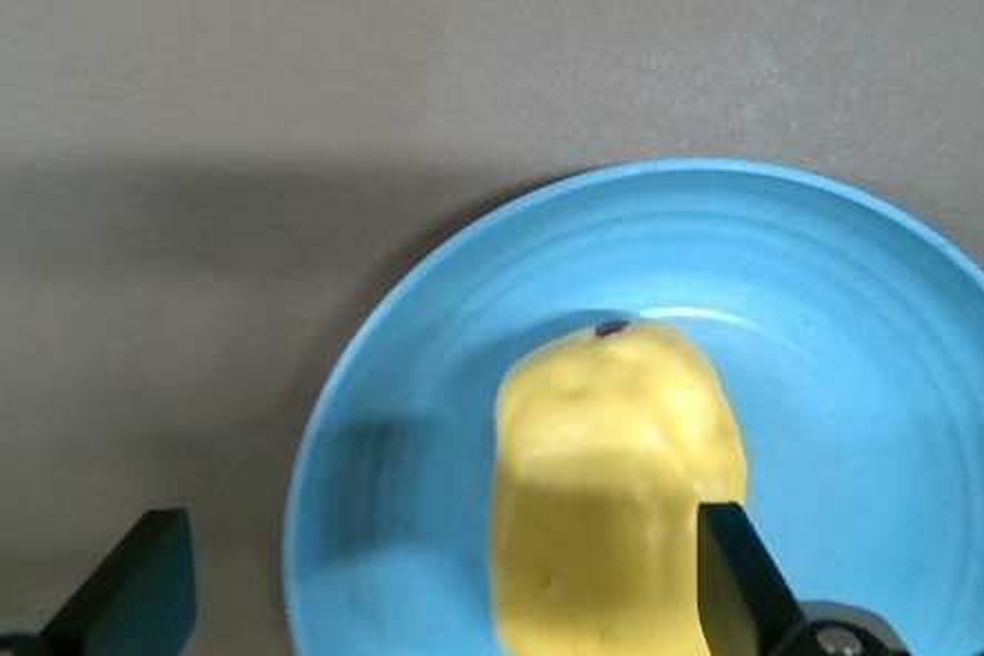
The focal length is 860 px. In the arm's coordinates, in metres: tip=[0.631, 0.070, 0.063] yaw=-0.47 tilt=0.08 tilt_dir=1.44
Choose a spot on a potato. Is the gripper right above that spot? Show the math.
Potato: at (609, 534)
Where the gripper would land: (463, 443)
Gap right in the image ≈ 0.032 m
Gap up in the image ≈ -0.006 m
Image right, in the arm's axes = (cos(yaw), sin(yaw)) = (cos(-0.47), sin(-0.47)) = (0.892, -0.453)
Image up, in the arm's axes = (-sin(yaw), cos(yaw)) = (0.453, 0.892)
Move = gap right × image right + gap up × image up = 0.032 × (0.892, -0.453) + (-0.006) × (0.453, 0.892) = (0.026, -0.020) m
Goal = tip + move = (0.631, 0.070) + (0.026, -0.020) = (0.657, 0.050) m
Length of the move = √(0.026² + (-0.020)²) = 0.033 m
Lined up (within 0.02 m)? 0.033 ≥ 0.02, so no
